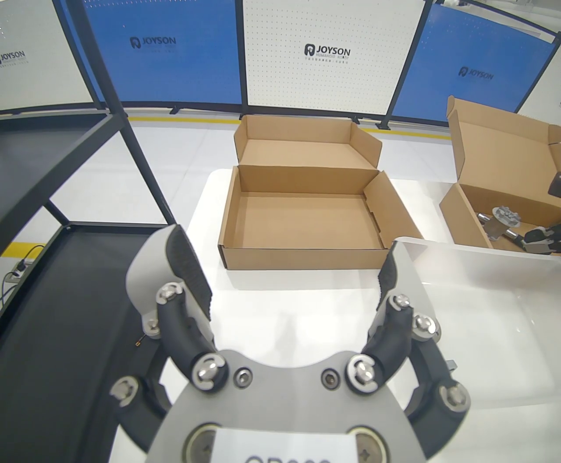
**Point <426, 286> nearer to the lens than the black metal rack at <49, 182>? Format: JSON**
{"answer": false}

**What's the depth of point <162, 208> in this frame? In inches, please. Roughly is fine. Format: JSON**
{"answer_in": 24}

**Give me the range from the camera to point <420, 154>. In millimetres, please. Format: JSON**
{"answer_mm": 1738}

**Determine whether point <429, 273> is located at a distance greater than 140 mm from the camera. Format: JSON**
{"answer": true}

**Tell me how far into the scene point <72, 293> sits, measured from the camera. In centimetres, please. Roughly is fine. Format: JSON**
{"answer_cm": 50}

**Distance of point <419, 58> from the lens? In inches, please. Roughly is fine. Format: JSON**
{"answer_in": 60}

